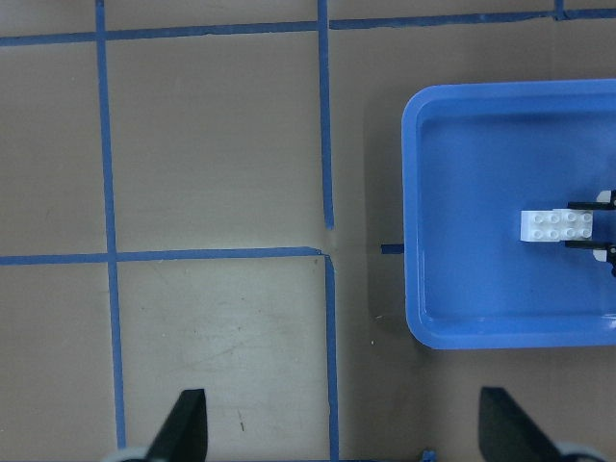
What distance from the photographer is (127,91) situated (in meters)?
0.484

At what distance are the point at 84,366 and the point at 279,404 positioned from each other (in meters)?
0.224

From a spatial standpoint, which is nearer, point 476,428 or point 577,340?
point 577,340

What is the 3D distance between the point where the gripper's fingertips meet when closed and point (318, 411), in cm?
36.3

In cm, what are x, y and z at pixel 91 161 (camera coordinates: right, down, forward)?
(-24.0, -7.9, 48.9)

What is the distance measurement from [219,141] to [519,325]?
1.226 feet

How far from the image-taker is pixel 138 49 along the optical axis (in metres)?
0.481

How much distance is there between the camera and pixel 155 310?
49.5cm

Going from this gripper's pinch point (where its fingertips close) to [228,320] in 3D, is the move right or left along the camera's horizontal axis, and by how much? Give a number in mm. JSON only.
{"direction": "left", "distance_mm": 103}

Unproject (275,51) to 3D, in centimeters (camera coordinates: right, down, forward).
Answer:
(-3.7, -19.4, 47.6)

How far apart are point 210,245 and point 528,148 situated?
1.169 ft

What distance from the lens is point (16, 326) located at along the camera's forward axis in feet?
1.646

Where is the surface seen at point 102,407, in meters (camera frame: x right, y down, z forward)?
(-0.235, 0.197, 0.503)

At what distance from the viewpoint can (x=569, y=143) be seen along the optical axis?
18.48 inches

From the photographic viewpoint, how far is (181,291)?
0.493 meters

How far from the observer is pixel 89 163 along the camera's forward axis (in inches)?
19.27

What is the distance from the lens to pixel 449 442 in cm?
49.2

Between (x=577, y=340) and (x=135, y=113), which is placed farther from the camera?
(x=135, y=113)

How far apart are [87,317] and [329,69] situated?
0.381 metres

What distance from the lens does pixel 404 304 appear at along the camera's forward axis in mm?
485

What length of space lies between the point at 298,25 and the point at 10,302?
1.453ft

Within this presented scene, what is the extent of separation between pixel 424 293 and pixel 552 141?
0.208m

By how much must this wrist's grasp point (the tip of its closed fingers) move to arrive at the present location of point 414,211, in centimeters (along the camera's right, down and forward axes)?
(9.2, -7.9, 28.8)

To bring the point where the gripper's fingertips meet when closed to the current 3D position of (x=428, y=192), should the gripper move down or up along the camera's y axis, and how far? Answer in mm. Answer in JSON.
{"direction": "up", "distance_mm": 101}

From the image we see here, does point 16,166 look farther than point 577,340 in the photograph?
Yes
